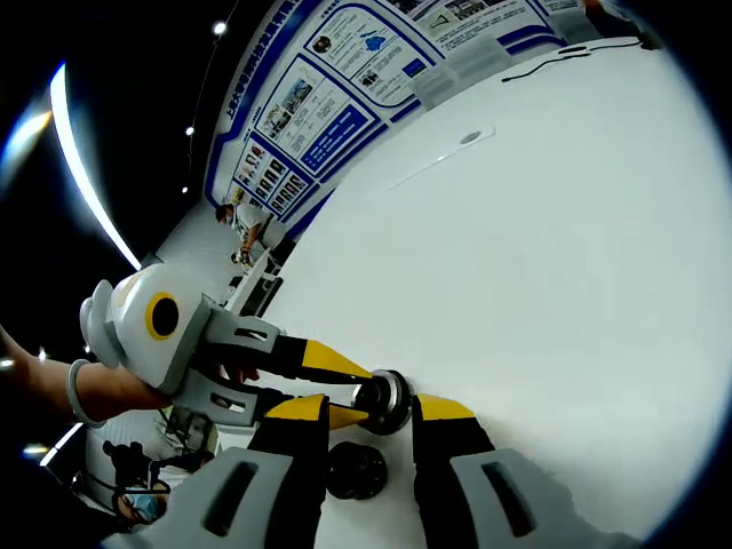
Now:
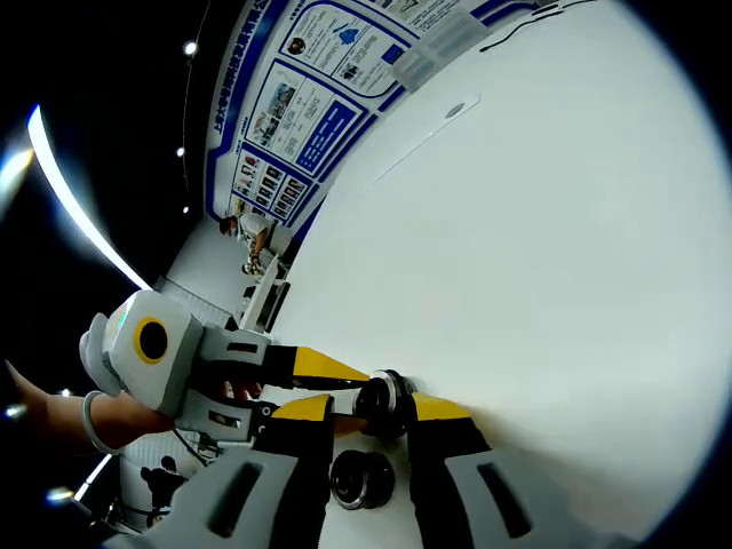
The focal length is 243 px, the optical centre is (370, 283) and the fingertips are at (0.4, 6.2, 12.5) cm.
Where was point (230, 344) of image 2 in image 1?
[238, 329]
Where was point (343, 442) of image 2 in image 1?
[339, 434]
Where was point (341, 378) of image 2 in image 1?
[346, 373]
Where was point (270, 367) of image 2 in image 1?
[278, 356]
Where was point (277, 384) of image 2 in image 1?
[279, 373]
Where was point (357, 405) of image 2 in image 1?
[357, 399]
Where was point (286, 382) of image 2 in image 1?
[290, 372]
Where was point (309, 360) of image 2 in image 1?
[317, 353]
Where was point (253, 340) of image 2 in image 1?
[262, 328]
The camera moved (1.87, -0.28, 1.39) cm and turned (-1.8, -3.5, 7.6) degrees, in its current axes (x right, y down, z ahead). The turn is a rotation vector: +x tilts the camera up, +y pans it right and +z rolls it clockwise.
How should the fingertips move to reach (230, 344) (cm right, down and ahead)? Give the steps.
In image 1: (238, 329)
Lens distortion: too large to triangulate
Depth by eye ~ 14.7 cm
Right of the camera ~ -9.9 cm
Down from the camera ~ 4.4 cm
From the fingertips = (right, down, depth) - fingertips = (-9.9, 4.4, 14.7) - (0.4, 6.2, 12.5) = (-10.3, -1.8, 2.2) cm
If I closed now, would that point be between the fingertips? no
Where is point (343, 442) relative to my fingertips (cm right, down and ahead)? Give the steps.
In image 1: (339, 434)
Lens distortion: too large to triangulate
Depth by eye ~ 16.1 cm
Right of the camera ~ -2.1 cm
Down from the camera ~ 12.5 cm
From the fingertips = (right, down, depth) - fingertips = (-2.1, 12.5, 16.1) - (0.4, 6.2, 12.5) = (-2.5, 6.3, 3.6) cm
If I closed now, would that point be between the fingertips? no
